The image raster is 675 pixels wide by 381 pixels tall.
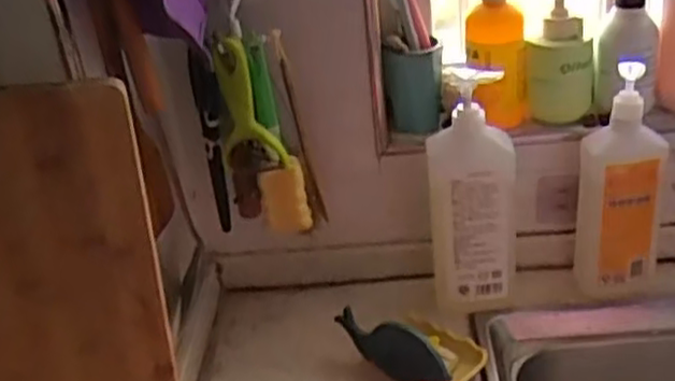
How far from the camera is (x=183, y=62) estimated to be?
0.799 metres

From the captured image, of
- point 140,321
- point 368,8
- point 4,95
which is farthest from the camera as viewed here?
point 368,8

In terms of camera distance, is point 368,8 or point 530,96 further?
point 530,96

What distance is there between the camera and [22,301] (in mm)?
577

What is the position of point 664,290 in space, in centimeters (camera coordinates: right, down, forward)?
(38.4, 11.7, 90.5)

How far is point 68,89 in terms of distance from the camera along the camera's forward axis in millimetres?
526

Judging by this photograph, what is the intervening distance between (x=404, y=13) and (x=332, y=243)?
0.293 metres

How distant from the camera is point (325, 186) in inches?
36.16

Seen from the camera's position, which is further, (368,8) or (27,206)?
(368,8)

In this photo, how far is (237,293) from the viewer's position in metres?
0.993

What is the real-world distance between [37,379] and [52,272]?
0.094m

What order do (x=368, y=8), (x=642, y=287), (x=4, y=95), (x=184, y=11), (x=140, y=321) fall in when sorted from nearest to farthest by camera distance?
(x=4, y=95) < (x=140, y=321) < (x=184, y=11) < (x=368, y=8) < (x=642, y=287)

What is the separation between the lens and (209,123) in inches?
30.57

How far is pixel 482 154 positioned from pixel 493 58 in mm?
134

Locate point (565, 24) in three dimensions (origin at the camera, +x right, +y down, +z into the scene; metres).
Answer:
(0.258, -0.187, 0.867)

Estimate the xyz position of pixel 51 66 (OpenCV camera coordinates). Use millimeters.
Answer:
(-227, -98, 622)

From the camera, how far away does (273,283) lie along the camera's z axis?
98.5cm

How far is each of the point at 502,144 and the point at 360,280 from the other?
26.8 centimetres

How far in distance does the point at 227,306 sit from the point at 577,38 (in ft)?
1.738

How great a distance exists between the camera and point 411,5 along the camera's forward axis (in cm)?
87.4

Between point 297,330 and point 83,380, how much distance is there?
0.341m

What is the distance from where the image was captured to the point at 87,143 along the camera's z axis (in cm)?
53.8

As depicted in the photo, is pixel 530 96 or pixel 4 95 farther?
pixel 530 96
